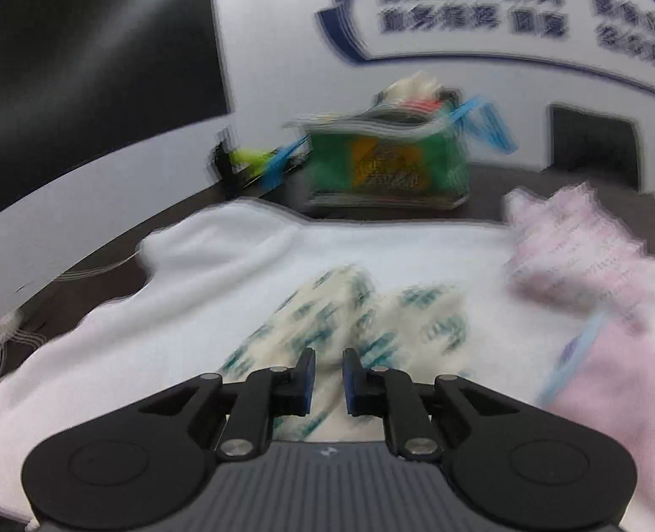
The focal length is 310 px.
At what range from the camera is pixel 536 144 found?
5.939 ft

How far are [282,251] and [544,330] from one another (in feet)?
0.977

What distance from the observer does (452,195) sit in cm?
47.5

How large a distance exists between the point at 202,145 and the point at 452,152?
2.182 metres

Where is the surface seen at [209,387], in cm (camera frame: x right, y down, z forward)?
(-3.3, 3.4, 7.9)

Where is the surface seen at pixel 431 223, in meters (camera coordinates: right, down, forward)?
(0.138, -0.057, 0.402)

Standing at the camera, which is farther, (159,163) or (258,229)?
(159,163)

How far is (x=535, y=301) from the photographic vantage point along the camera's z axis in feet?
0.825

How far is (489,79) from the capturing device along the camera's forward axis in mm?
1759

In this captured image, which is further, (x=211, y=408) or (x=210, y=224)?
(x=210, y=224)

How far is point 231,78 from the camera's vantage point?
2202 millimetres

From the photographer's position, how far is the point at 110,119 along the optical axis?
1.458 m

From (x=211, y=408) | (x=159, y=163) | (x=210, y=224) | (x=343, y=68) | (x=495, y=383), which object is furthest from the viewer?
(x=343, y=68)

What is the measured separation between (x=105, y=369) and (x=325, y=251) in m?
0.287

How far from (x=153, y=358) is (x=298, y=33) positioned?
9.559ft

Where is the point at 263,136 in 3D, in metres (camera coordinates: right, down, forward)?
(-0.584, -1.197, 2.694)

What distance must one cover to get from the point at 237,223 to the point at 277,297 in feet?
0.470

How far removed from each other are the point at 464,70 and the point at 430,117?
6.642ft

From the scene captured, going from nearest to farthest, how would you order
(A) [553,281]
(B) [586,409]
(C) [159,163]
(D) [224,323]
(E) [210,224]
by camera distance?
(B) [586,409]
(A) [553,281]
(D) [224,323]
(E) [210,224]
(C) [159,163]

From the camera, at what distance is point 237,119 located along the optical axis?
7.807ft

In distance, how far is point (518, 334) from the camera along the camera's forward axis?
0.733 ft

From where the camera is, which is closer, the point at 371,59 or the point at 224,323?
the point at 224,323

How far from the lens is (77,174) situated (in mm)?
1367
